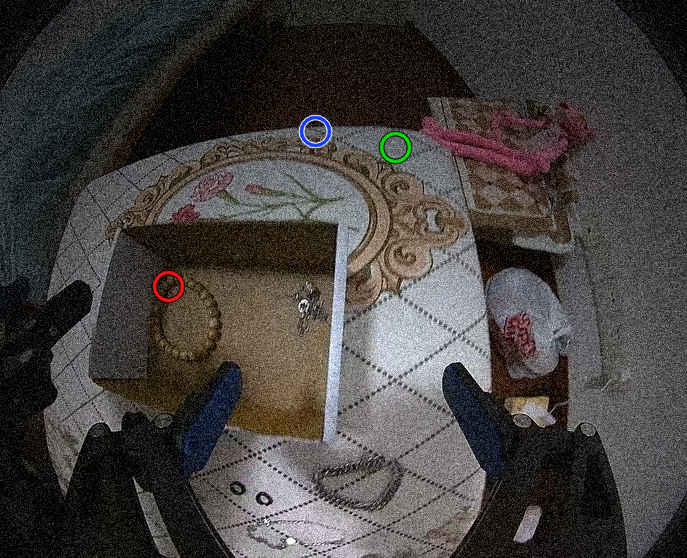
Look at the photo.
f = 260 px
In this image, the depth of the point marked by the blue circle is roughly 26 cm.
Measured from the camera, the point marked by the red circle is 21 cm away.
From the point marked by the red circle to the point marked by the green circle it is 27 cm.
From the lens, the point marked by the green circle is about 25 cm away.
